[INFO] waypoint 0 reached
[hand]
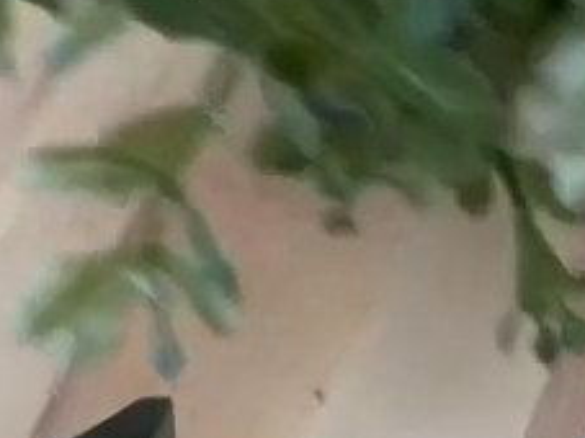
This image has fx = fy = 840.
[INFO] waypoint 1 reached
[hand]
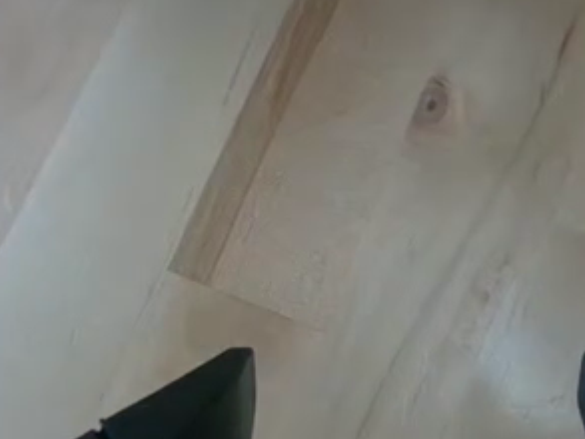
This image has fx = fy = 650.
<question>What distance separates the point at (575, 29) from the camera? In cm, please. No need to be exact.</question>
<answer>18cm.</answer>
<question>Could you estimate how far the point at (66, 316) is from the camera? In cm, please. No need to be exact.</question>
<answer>17cm.</answer>
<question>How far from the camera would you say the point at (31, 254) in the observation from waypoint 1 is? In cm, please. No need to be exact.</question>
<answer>18cm.</answer>
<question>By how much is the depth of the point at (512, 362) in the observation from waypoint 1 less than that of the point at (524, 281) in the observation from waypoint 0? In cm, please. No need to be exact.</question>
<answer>4cm.</answer>
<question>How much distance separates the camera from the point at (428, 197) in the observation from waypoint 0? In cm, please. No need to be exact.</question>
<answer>20cm.</answer>
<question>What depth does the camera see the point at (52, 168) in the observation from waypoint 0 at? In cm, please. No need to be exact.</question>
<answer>20cm.</answer>
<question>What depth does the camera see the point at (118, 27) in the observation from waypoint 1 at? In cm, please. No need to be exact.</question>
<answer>20cm.</answer>
